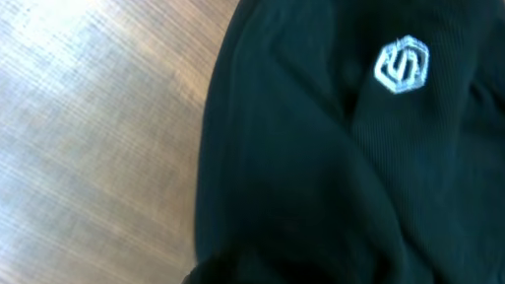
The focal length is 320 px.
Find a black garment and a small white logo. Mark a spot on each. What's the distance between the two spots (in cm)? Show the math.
Black garment: pixel (361, 199), depth ≈ 17.3 cm
Small white logo: pixel (401, 73), depth ≈ 16.9 cm
Offset in the image plane ≈ 7.0 cm
Depth offset = 17.3 − 16.9 = 0.4 cm
Straight-line distance = √(offset in the image plane² + depth offset²) = √(7.0² + 0.4²) = 7.0 cm
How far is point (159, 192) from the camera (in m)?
0.168
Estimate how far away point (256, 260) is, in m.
0.174
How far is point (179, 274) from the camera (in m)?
0.177
